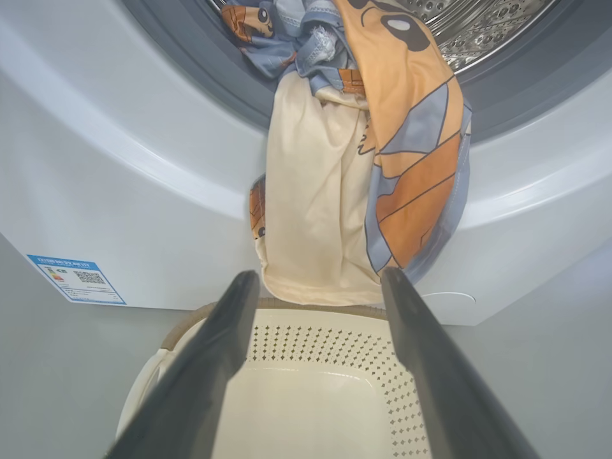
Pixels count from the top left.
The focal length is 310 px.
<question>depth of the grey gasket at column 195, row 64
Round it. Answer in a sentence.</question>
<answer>I'd estimate 18 cm.</answer>
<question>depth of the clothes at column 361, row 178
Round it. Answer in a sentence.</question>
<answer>I'd estimate 21 cm.</answer>
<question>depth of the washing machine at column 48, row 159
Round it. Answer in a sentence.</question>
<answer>I'd estimate 21 cm.</answer>
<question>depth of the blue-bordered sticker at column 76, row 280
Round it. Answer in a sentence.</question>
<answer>I'd estimate 35 cm.</answer>
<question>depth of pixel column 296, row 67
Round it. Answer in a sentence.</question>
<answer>I'd estimate 20 cm.</answer>
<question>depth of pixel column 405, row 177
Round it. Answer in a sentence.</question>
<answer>I'd estimate 21 cm.</answer>
